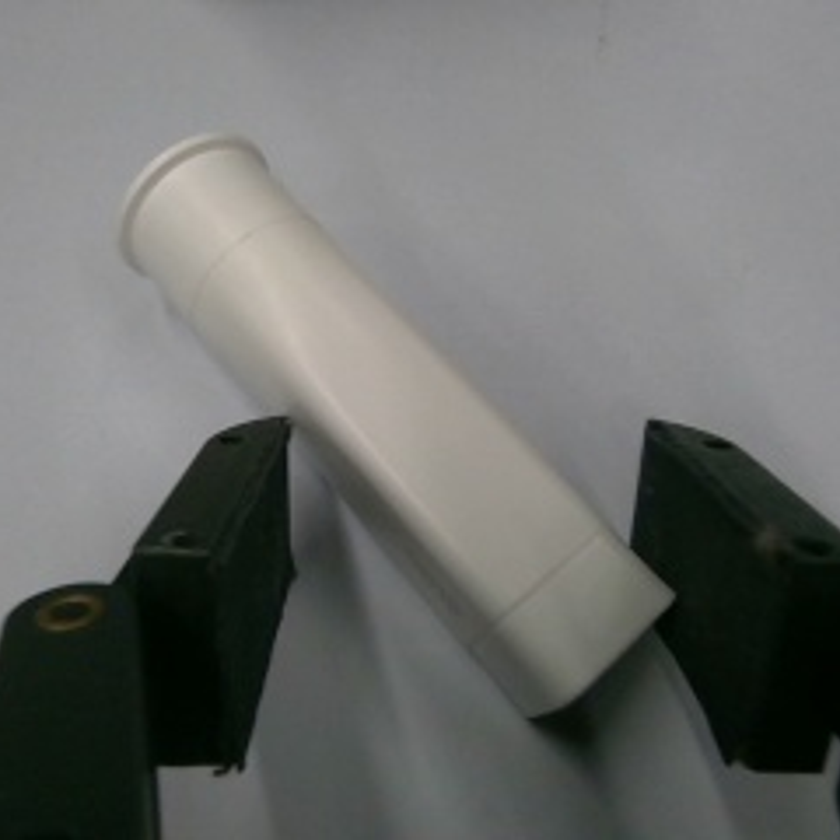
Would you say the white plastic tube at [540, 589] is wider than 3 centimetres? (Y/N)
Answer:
N
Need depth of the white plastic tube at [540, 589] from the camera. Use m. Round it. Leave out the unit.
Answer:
0.08
